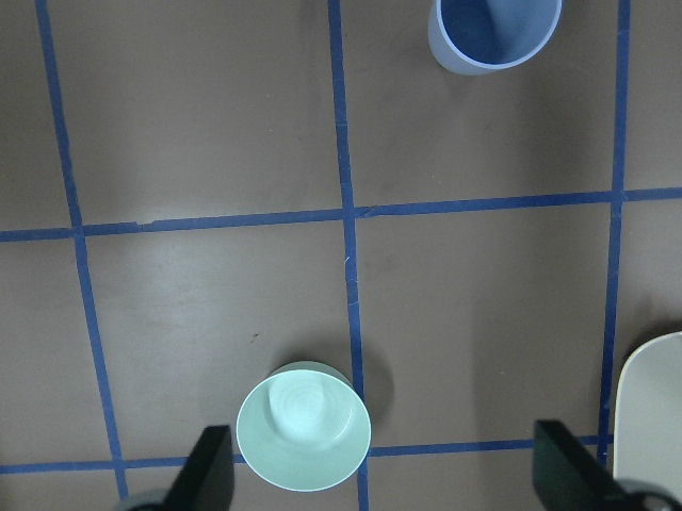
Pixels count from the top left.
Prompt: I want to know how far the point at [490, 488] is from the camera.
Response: approx. 49.8 cm

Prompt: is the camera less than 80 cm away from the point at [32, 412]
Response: yes

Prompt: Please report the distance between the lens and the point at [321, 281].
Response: approx. 45.5 cm

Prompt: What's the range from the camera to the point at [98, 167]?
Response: approx. 43.6 cm

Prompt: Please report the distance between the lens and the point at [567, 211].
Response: approx. 43.8 cm

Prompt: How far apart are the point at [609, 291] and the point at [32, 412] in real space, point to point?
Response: approx. 56.5 cm

